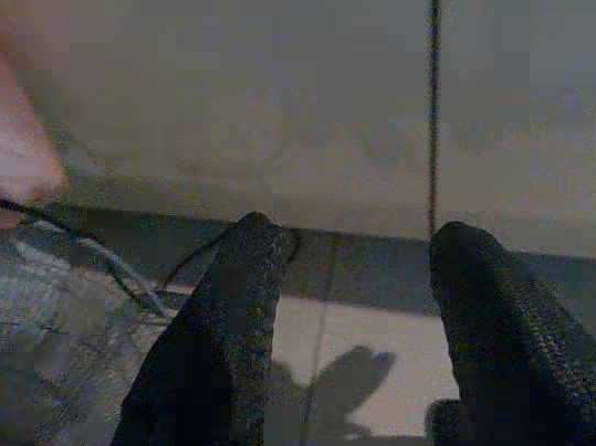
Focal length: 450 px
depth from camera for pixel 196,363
6.4 centimeters
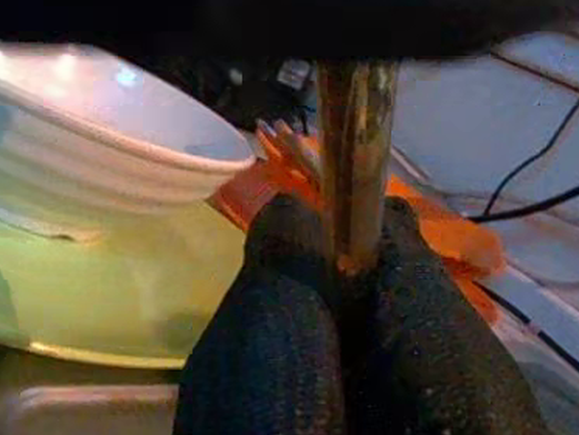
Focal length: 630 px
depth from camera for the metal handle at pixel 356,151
6.7 centimeters
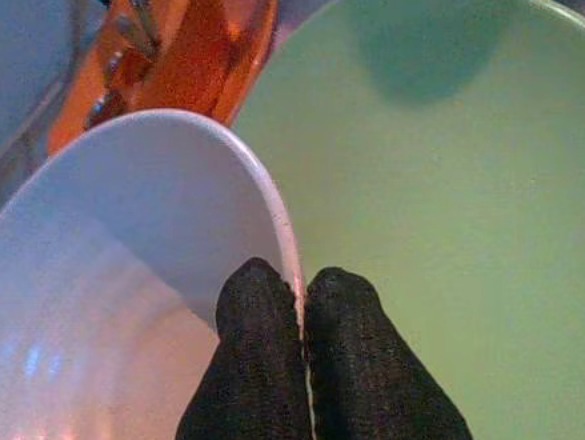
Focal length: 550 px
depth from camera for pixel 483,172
15.2 centimeters
